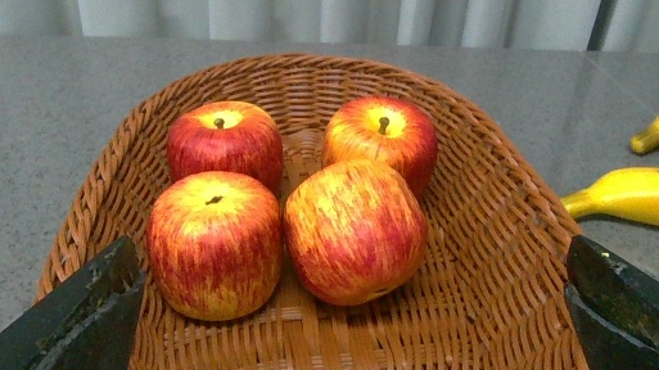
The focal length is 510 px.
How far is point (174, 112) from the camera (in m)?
0.362
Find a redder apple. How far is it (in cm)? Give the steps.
Pixel: (213, 225)
Opposite edges: (210, 171), (219, 320)
Apparent size = √((219 - 210)² + (320 - 171)²) = 149 px
Physical size ≈ 7.3 cm
Depth = focal length · physical size / apparent size = 510 · 7.3 / 149 = 25.0 cm
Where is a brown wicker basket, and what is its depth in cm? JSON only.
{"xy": [468, 352], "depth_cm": 24.2}
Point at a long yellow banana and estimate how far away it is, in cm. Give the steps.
Pixel: (653, 195)
Opposite edges: (635, 220), (645, 168)
Apparent size = √((645 - 635)² + (220 - 168)²) = 53 px
Physical size ≈ 3.7 cm
Depth = focal length · physical size / apparent size = 510 · 3.7 / 53 = 35.6 cm
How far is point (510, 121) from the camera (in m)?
0.473
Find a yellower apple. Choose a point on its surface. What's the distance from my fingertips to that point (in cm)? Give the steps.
Where the fingertips would meet: pixel (342, 244), depth ≈ 10.2 cm
Yellower apple: pixel (384, 129), depth ≈ 30.6 cm
Forward = object depth - fingertip depth = 30.6 - 10.2 = 20.4 cm
Right of the fingertips ≈ 4.3 cm
Down from the fingertips ≈ -2.5 cm
Distance = √(forward² + right² + down²) = √(20.4² + 4.3² + (-2.5)²) = 21.0 cm
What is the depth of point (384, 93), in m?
0.398
